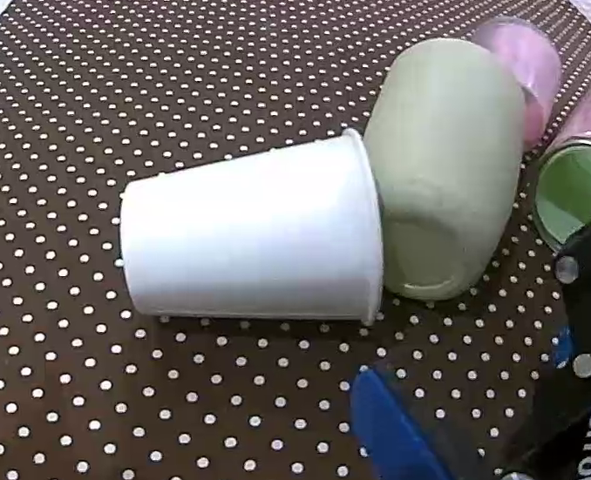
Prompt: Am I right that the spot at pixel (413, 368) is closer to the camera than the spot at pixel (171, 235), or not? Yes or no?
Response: no

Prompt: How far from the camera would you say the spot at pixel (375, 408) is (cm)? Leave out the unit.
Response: 11.1

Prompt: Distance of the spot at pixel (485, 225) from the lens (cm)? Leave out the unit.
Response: 19.8

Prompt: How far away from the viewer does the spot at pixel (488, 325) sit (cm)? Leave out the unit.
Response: 22.7

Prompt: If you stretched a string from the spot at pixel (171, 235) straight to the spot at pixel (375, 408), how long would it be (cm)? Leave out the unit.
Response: 9.5

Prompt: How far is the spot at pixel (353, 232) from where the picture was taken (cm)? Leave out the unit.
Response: 16.9

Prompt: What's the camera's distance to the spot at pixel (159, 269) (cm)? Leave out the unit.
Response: 17.7

